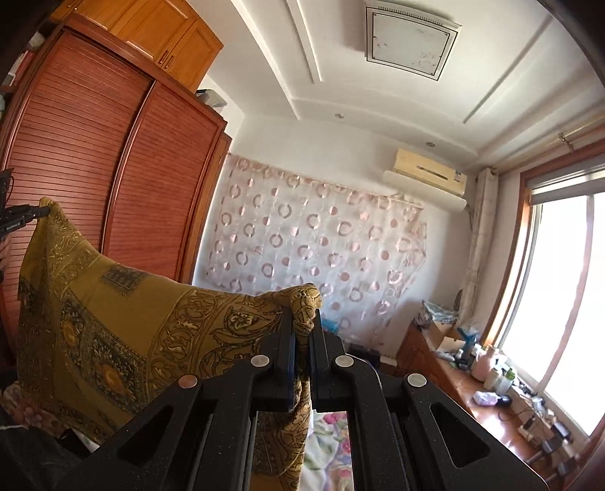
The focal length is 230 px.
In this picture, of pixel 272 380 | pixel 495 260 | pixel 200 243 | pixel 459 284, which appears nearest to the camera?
pixel 272 380

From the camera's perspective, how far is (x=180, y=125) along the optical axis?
106.1 cm

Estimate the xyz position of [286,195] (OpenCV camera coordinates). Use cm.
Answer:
(-15.8, -62.4, 232.5)

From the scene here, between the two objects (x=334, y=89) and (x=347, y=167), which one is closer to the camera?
(x=334, y=89)

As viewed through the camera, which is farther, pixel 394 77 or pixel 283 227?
pixel 283 227

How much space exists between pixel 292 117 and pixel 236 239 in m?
1.497

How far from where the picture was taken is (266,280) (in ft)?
7.940

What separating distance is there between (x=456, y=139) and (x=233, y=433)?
7.916 feet

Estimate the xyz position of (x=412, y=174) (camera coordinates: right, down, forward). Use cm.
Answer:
(106.2, -79.1, 196.3)

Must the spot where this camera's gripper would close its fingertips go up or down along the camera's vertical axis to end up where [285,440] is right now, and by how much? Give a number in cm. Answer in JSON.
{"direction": "down", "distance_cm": 5.5}

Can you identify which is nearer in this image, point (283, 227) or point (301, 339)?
point (301, 339)

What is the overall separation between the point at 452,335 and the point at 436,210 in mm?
1240

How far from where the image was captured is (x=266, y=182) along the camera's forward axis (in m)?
2.357

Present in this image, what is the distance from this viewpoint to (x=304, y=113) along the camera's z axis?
2.172 metres

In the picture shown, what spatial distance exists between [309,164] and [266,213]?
26.95 inches

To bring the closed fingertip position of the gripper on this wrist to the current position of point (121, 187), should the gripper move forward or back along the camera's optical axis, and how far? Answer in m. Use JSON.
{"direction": "forward", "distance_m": 0.722}

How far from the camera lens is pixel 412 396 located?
0.059 m

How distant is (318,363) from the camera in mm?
82

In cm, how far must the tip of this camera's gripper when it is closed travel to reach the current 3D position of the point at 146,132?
125.5

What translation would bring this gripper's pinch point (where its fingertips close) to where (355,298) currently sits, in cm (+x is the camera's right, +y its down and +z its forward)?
(53.1, 37.5, 212.6)

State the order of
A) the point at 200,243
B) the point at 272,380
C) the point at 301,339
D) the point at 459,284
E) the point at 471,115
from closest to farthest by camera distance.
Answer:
the point at 272,380 → the point at 301,339 → the point at 471,115 → the point at 459,284 → the point at 200,243

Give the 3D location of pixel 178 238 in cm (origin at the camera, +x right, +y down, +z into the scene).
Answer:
(-85.5, -13.1, 145.8)

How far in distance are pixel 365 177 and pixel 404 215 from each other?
1.802 feet

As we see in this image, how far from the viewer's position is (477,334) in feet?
4.701

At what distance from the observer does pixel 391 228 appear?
2146 mm

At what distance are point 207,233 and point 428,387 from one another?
2723 mm

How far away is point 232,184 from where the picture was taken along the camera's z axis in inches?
95.60
